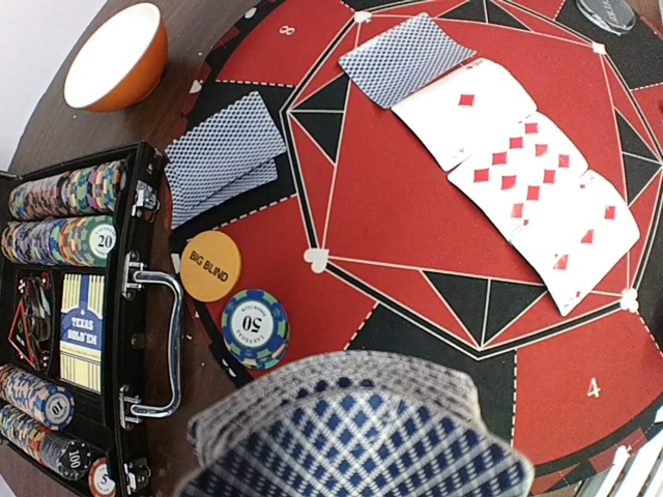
the blue chip @ <255, 327> depth from viewpoint	19 cm
the point at <636, 325> z distance from camera	17 cm
distance camera to the orange disc @ <210, 266>	22 cm
the blue chip @ <255, 327> / the orange disc @ <210, 266> distance	6 cm
the point at <105, 313> depth	20 cm
depth reading for the point at <228, 325>	19 cm
